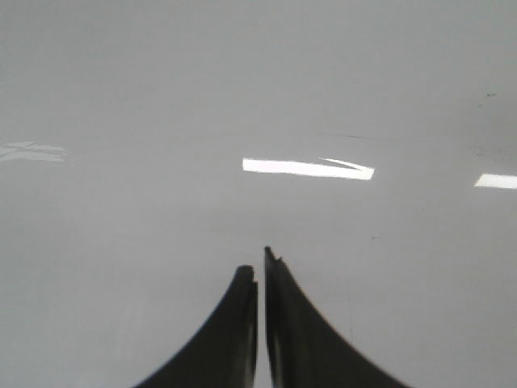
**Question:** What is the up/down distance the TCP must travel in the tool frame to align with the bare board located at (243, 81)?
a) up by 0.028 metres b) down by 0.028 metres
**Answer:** a

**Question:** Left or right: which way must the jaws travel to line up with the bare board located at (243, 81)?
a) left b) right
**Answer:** a

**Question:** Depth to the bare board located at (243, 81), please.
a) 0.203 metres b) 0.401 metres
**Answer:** b

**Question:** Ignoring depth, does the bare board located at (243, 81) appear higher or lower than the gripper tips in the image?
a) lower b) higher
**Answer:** b

